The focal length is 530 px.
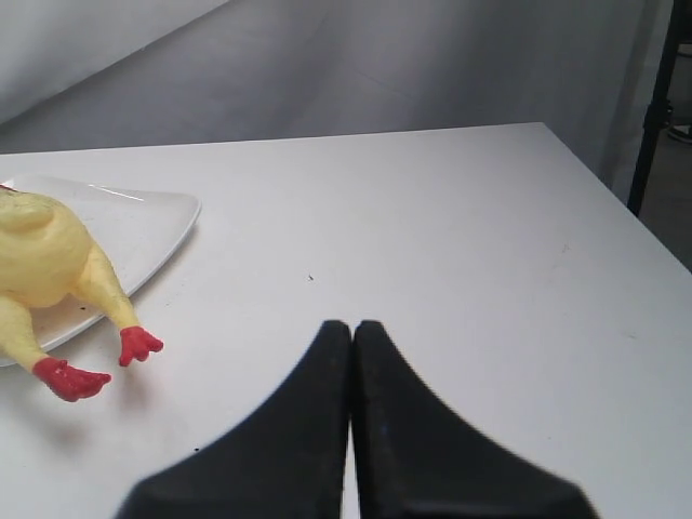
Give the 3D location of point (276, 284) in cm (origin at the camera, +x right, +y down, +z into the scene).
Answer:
(-5.5, 3.8, 43.0)

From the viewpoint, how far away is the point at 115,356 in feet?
1.220

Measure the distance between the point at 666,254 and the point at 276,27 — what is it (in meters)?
0.589

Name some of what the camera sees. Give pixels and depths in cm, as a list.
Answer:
- plate (146,222): 50.3 cm
- black stand (654,97): 84.8 cm

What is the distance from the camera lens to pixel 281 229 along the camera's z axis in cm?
49.8

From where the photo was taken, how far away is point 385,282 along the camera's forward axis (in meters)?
0.429

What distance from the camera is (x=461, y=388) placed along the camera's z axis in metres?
0.339

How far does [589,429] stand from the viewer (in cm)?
31.2

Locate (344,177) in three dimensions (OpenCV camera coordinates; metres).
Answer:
(0.000, -0.066, 0.582)

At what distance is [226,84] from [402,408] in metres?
0.813

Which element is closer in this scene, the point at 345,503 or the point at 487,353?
the point at 345,503

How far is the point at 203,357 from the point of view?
0.366 metres

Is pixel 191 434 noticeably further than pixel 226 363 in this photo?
No

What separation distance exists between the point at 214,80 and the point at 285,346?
0.572m

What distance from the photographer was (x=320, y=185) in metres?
0.569

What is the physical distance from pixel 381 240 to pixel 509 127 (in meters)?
0.310

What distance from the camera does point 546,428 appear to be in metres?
0.313

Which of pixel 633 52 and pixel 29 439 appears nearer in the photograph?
pixel 29 439
